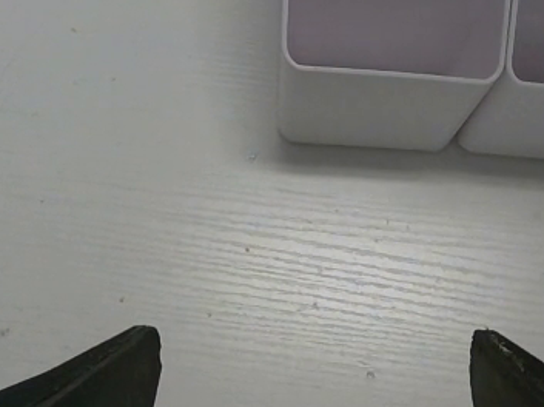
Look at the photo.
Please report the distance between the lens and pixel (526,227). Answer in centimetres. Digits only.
30.9

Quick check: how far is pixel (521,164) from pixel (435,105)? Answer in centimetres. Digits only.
8.1

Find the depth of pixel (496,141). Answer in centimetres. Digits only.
30.5

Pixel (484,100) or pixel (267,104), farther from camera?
pixel (267,104)

